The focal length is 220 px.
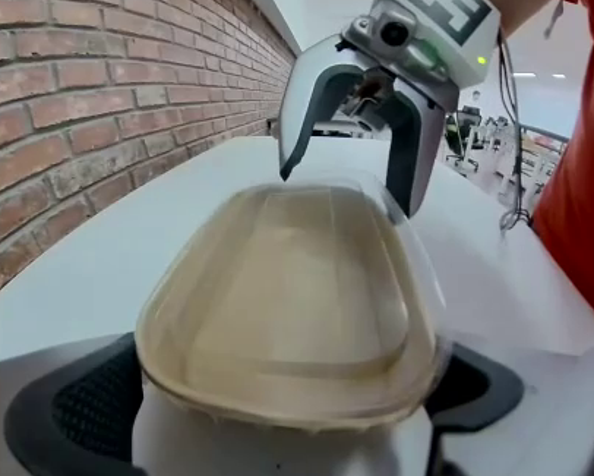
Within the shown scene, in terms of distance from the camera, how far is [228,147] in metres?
0.609

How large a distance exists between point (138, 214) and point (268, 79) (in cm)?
161.5

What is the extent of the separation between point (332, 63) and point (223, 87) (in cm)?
89.3

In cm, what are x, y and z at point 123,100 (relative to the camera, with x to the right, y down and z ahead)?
(-37.4, -29.7, 34.8)

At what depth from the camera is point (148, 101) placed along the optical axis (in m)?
0.420

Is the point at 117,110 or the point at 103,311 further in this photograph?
the point at 117,110

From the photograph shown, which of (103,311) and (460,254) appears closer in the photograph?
(103,311)

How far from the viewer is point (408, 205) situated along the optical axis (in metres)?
0.148

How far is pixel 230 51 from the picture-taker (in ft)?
2.561

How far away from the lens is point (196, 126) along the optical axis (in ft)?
2.137

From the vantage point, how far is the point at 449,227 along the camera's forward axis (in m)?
0.238

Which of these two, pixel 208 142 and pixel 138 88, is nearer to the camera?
pixel 138 88

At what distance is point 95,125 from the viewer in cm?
29.7

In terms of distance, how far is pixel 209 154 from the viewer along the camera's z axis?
1.765 feet

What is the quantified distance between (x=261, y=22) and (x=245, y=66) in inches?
20.01

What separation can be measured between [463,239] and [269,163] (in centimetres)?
36.6

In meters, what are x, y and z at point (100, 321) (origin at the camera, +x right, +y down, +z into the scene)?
(-0.146, 0.065, 0.126)
